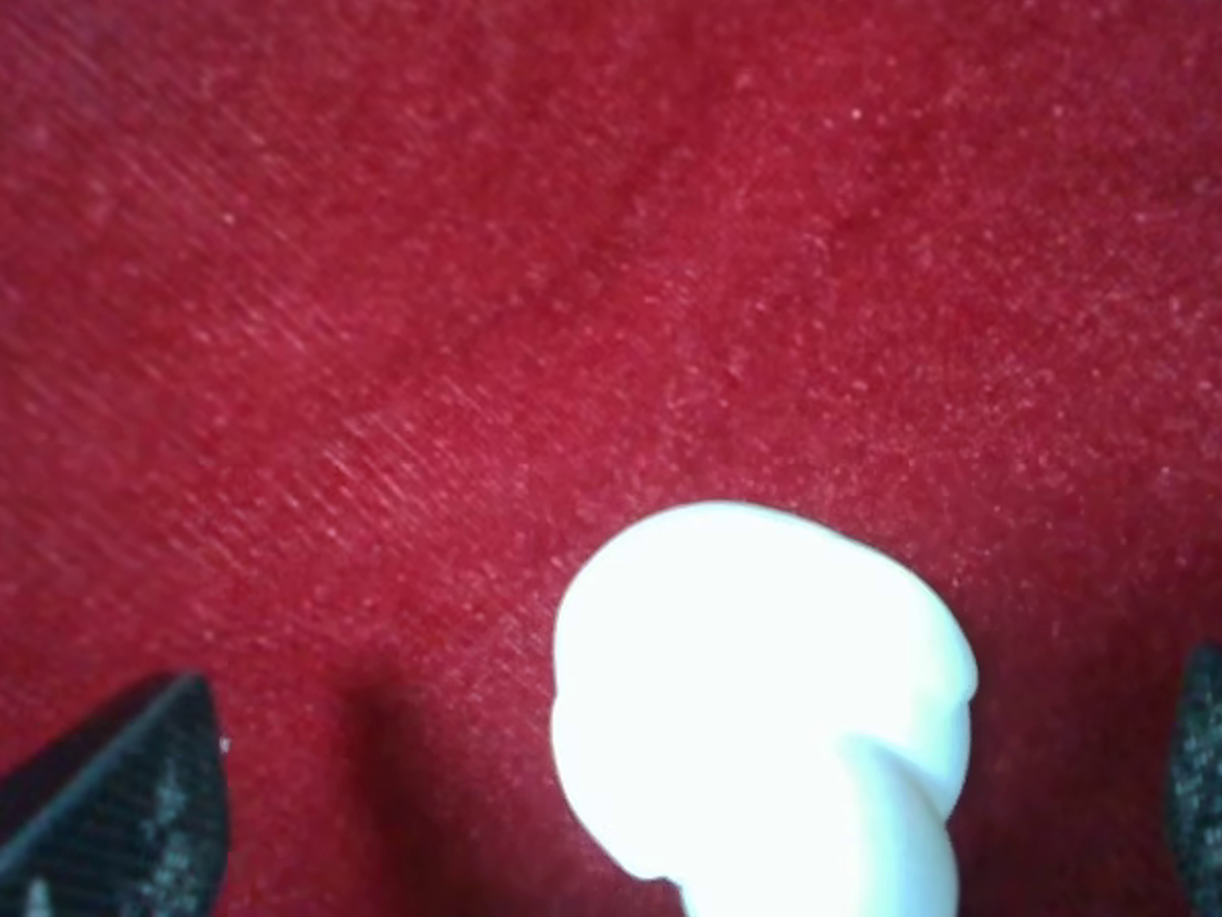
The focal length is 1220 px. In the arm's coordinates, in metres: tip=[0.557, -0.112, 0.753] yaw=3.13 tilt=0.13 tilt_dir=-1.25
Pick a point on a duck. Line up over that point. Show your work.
Duck: at (761, 722)
Where the gripper would land: (696, 741)
Error right in the picture ≈ 0.006 m
Error up in the picture ≈ 0.002 m
Picture right, in the arm's axes = (cos(yaw), sin(yaw)) = (cos(3.13), sin(3.13)) = (-1.000, 0.012)
Picture up, in the arm's axes = (-sin(yaw), cos(yaw)) = (-0.012, -1.000)
Move = error right * picture right + error up * picture up = 0.006 * (-1.000, 0.012) + 0.002 * (-0.012, -1.000) = (-0.006, -0.002) m
Target = tip + move = (0.557, -0.112) + (-0.006, -0.002) = (0.551, -0.114) m
Length of the move = sqrt((-0.006)^2 + (-0.002)^2) = 0.006 m
Lined up before the move (within 0.02 m)? 0.006 < 0.02, so yes
